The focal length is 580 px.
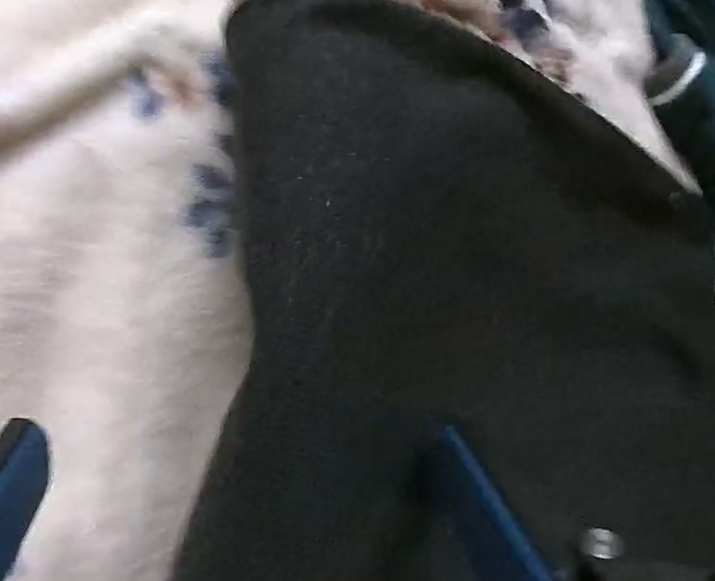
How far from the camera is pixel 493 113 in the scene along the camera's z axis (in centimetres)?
18.5

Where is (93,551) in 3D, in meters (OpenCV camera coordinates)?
(-0.062, 0.066, 0.124)

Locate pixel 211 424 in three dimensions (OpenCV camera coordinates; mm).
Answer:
(-38, 36, 149)

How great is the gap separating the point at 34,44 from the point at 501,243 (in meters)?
0.157

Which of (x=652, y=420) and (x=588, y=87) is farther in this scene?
(x=588, y=87)

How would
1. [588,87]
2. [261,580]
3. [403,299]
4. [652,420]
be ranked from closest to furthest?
[261,580], [403,299], [652,420], [588,87]

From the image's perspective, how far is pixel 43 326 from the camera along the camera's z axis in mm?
130

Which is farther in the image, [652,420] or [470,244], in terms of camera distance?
[652,420]

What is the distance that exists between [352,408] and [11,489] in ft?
0.265

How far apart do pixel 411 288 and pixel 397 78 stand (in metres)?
0.063

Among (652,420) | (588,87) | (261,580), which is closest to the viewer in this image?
(261,580)

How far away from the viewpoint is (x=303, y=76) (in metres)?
0.154

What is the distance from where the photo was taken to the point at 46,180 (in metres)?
0.138

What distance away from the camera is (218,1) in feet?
0.592

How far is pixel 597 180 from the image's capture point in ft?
0.701

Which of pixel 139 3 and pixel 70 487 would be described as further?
pixel 139 3

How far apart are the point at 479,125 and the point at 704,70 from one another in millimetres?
228

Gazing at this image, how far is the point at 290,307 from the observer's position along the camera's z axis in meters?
0.134

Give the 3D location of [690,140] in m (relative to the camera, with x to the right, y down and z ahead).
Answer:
(0.207, -0.086, 0.306)

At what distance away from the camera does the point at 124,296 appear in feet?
0.471

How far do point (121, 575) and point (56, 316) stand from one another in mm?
69

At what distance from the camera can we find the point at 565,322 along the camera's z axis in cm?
19.8

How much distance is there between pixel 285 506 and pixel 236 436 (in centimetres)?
2.0
